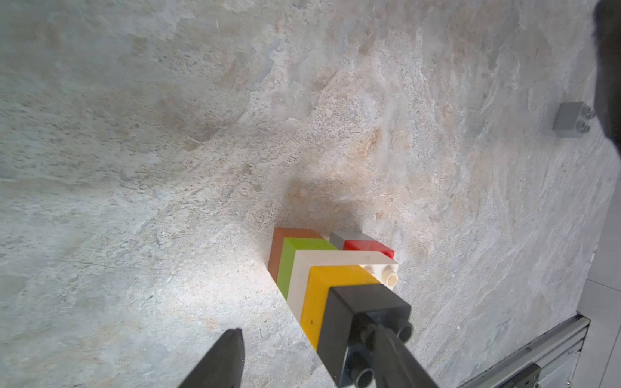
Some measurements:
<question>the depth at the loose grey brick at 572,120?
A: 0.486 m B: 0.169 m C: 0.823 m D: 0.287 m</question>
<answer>D</answer>
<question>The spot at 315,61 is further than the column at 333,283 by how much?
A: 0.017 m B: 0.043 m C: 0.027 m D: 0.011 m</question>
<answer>B</answer>
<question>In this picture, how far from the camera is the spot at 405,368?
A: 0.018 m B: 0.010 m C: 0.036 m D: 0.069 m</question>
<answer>D</answer>
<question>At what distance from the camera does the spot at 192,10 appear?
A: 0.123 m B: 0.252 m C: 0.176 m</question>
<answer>A</answer>
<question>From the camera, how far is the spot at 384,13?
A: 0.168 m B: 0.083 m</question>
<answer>A</answer>
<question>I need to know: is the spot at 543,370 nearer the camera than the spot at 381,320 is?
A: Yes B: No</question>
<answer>B</answer>
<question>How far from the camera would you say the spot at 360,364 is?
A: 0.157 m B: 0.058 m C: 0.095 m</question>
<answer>C</answer>
